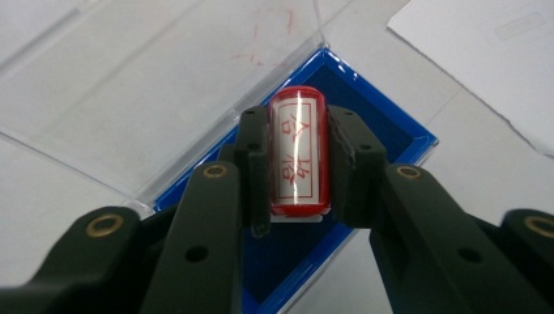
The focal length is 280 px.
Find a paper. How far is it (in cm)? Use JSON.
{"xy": [482, 59], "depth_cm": 17.6}
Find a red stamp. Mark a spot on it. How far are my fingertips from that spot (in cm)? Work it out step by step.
Where the fingertips would meet: at (289, 144), depth ≈ 10.8 cm
Red stamp: at (298, 156), depth ≈ 10.3 cm
Forward = object depth - fingertip depth = 10.3 - 10.8 = -0.5 cm
Right of the fingertips ≈ 0.3 cm
Down from the fingertips ≈ 0.4 cm
Straight-line distance = √(forward² + right² + down²) = √((-0.5)² + 0.3² + 0.4²) = 0.7 cm
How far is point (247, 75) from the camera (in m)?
0.181
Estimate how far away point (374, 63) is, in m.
0.180
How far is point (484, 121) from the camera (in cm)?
16.8
